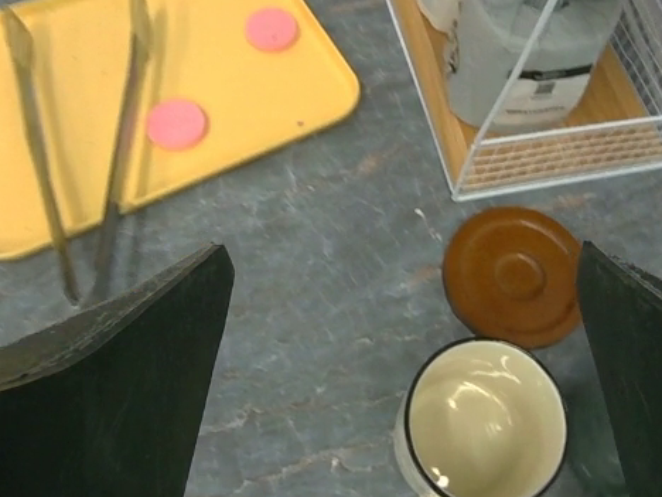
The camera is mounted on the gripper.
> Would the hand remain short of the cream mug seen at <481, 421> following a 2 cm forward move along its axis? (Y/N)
Y.
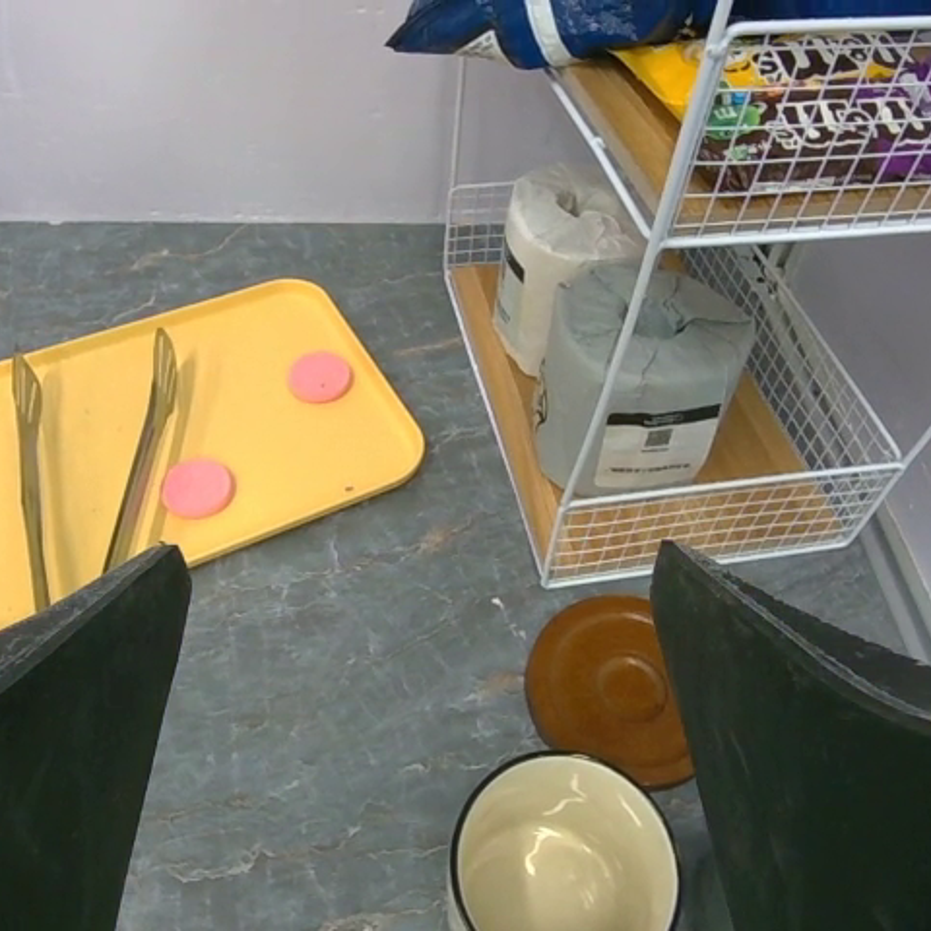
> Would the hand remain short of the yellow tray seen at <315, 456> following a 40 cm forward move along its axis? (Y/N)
N.
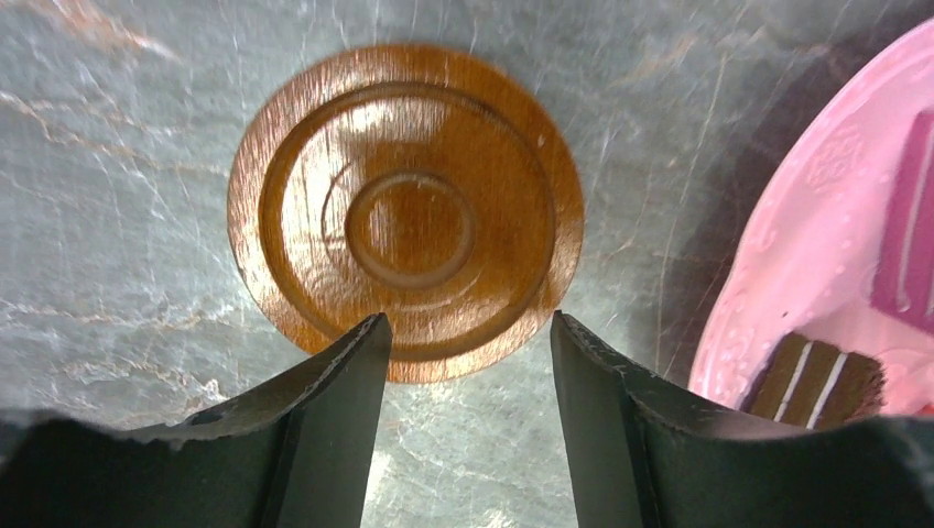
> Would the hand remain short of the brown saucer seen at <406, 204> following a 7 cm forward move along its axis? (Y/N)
N.
